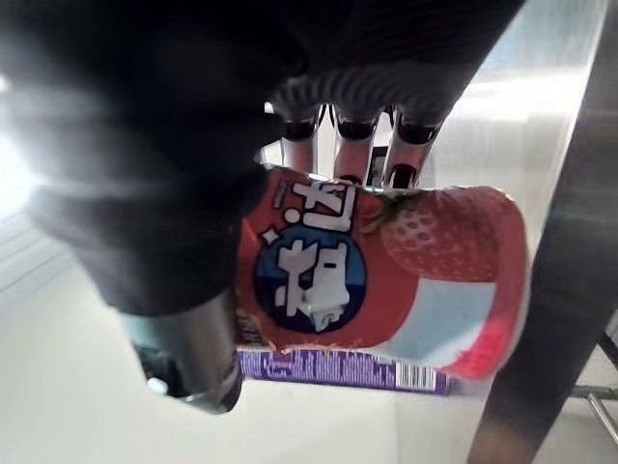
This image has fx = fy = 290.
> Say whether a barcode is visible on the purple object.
Yes, a barcode is visible on the purple object.
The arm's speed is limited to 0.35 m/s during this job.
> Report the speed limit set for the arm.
The arm's speed limit is 0.35 m/s.
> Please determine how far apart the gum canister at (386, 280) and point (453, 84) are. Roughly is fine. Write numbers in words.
two inches
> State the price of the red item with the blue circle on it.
Can't tell from the photo.
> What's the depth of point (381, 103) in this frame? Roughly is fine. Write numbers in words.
three inches
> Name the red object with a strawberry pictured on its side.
It is a canister of gum with a Chinese label.
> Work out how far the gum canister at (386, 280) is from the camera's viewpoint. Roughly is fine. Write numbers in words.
three inches
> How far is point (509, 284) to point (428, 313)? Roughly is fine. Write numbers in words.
one inch
